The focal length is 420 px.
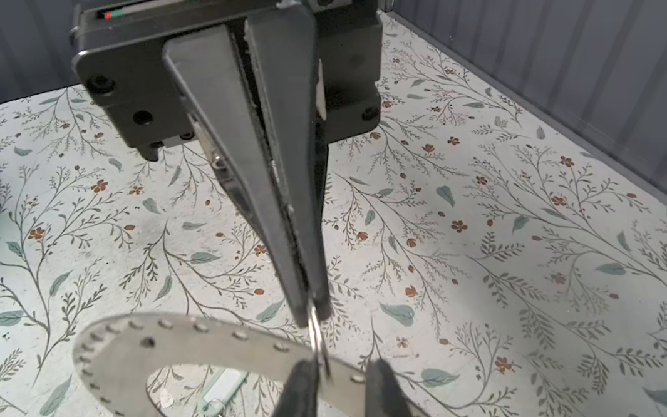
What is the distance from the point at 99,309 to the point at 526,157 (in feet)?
1.69

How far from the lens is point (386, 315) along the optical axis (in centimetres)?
41.3

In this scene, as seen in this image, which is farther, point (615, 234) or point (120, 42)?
point (615, 234)

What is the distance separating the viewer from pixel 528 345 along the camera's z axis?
1.293 ft

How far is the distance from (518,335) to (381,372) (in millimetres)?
354

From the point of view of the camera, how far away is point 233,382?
0.38 metres

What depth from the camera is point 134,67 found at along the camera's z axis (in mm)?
127

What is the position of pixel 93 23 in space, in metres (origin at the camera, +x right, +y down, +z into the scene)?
(-0.072, -0.053, 0.123)

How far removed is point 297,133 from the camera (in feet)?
0.38

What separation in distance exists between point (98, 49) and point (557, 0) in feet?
2.05

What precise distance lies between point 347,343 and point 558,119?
18.66 inches

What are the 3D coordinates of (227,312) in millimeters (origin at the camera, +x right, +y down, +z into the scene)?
(-99, 87, 416)

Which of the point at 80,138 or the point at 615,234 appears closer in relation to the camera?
the point at 615,234

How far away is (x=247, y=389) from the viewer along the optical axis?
0.37 m

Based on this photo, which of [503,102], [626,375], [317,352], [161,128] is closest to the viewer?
[317,352]

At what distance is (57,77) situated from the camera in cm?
69.0

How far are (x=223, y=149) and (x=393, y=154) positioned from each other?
45.6 cm

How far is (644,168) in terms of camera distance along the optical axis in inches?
21.50

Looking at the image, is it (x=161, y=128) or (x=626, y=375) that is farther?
(x=626, y=375)

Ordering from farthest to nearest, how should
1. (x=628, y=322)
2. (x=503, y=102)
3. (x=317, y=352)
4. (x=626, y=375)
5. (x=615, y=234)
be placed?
(x=503, y=102), (x=615, y=234), (x=628, y=322), (x=626, y=375), (x=317, y=352)

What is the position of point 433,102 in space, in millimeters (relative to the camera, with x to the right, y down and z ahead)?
(154, -154, 629)

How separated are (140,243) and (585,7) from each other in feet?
2.01

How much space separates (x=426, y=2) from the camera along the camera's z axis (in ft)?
2.57
